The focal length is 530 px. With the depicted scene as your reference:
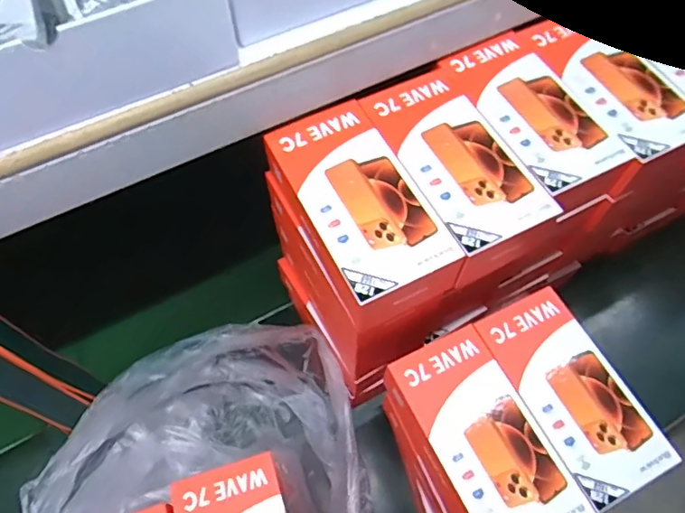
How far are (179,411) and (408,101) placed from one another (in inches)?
17.33

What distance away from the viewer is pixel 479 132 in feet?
1.517

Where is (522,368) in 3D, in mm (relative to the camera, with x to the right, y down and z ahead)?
(164, 102, 480)

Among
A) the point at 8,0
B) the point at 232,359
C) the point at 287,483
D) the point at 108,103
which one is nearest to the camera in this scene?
the point at 108,103

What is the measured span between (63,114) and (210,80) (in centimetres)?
10.1

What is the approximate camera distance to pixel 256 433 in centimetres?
64.0

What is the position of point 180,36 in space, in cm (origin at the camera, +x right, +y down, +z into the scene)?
(-10.8, -14.6, 35.0)

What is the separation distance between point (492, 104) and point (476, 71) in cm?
4.5

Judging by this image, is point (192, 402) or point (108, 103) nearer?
point (108, 103)

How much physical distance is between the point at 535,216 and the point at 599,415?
0.628 ft

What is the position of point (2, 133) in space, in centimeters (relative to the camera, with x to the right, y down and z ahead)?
(-21.8, -7.9, 33.8)

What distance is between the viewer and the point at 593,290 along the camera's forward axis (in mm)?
787

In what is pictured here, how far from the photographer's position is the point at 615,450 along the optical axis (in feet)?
1.467

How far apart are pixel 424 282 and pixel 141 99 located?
0.802 feet

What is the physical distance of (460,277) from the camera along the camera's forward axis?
1.431ft

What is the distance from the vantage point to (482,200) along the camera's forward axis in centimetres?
42.7

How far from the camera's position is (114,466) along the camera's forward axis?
57.0 centimetres

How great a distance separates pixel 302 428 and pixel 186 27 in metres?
0.483

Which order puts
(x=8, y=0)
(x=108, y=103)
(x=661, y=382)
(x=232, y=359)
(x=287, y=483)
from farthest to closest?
1. (x=661, y=382)
2. (x=232, y=359)
3. (x=287, y=483)
4. (x=8, y=0)
5. (x=108, y=103)

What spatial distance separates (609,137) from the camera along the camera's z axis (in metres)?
0.464

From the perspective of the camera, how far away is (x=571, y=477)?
437mm

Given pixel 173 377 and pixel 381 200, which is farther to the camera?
pixel 173 377
